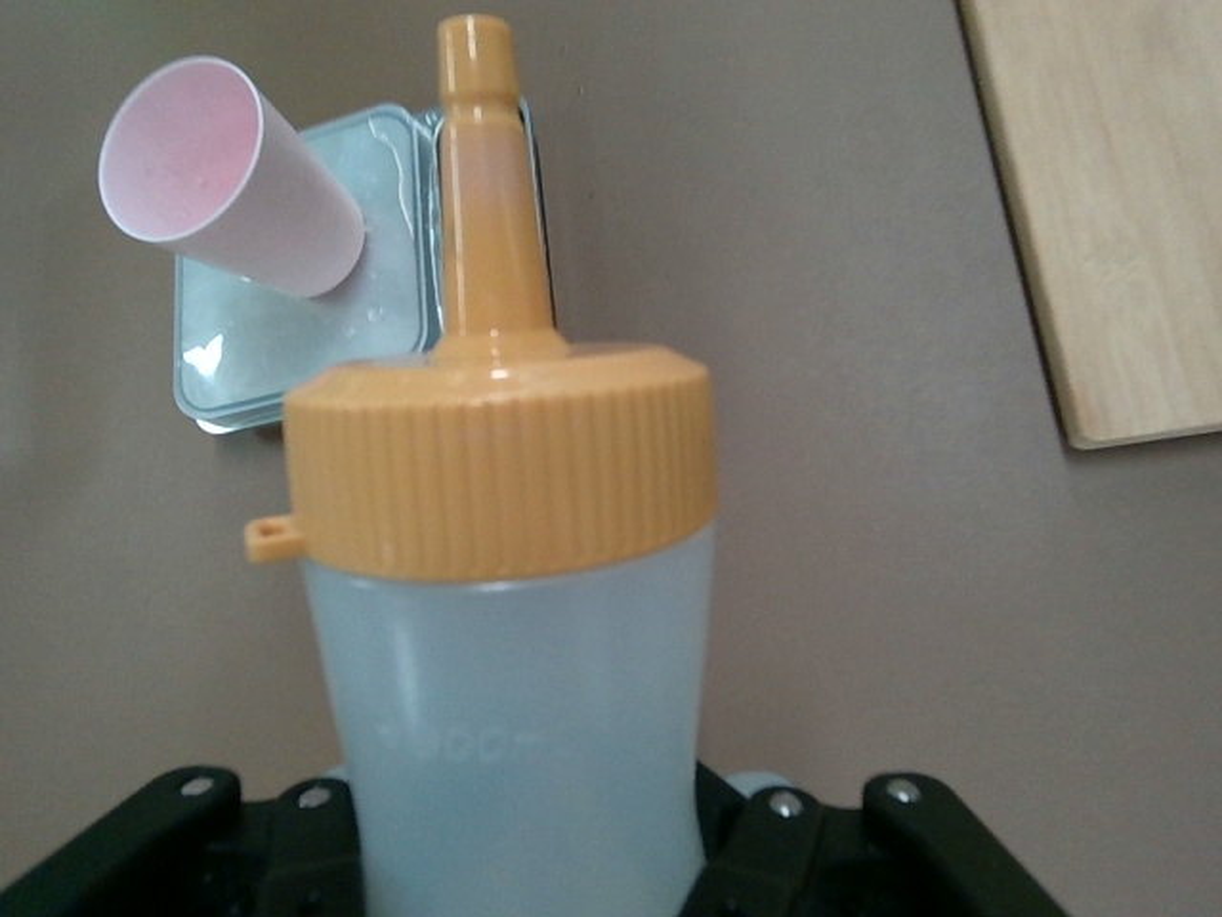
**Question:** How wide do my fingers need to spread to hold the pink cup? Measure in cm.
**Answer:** 6.7 cm.

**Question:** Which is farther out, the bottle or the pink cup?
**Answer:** The pink cup.

